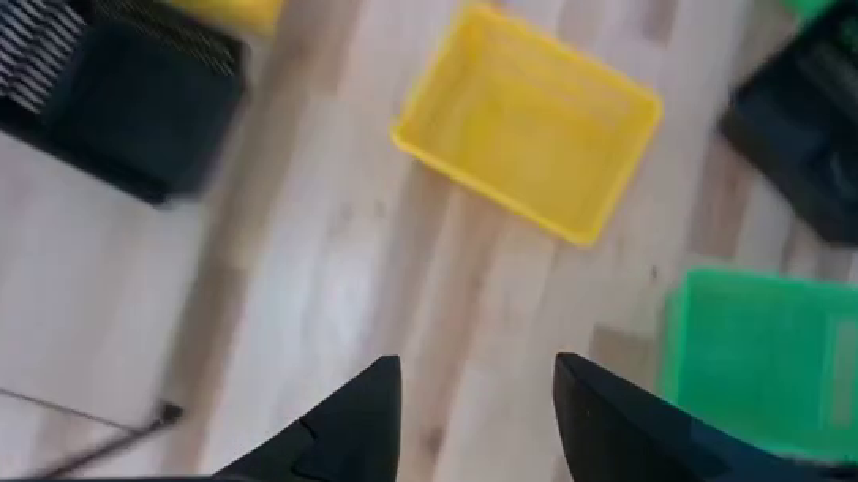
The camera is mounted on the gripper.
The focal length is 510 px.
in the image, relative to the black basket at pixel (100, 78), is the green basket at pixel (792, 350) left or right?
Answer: Right
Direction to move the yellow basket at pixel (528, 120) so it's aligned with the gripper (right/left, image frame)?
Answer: Left
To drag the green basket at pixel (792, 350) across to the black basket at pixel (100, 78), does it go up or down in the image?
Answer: Up
